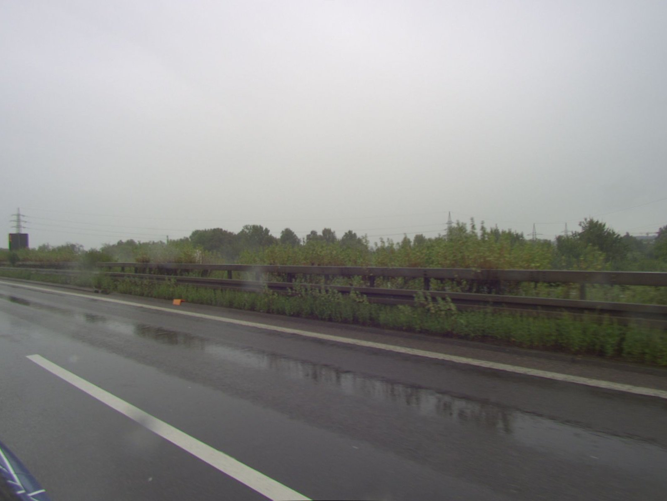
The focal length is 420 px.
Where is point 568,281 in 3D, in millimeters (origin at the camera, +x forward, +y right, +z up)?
(6343, 3577, -458)

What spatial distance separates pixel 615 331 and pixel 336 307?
4.88 meters

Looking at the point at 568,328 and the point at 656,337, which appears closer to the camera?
the point at 656,337

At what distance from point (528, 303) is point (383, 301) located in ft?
8.93

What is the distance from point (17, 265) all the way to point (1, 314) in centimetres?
2167

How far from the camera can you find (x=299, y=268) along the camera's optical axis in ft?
40.8

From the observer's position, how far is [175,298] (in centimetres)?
1332

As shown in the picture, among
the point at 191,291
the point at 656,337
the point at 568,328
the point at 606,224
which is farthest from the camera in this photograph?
the point at 606,224

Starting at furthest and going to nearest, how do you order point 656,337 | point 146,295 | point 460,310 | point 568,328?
point 146,295 → point 460,310 → point 568,328 → point 656,337

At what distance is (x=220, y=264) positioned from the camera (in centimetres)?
1359

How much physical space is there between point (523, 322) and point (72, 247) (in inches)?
956

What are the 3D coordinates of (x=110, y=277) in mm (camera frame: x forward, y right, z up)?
(17617, -9465, -1105)

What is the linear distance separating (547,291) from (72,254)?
2419cm

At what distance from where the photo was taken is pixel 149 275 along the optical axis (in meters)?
16.4

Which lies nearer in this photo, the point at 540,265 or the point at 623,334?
the point at 623,334

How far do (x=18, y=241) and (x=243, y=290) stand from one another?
31.1 meters

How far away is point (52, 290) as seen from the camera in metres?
19.3

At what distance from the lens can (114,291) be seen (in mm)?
16821

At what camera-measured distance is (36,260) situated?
26.8m

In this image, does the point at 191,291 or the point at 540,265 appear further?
the point at 191,291

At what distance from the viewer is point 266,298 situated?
34.6 ft

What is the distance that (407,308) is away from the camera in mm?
8106

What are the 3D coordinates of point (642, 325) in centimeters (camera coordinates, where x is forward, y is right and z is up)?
(555, 411, -96)
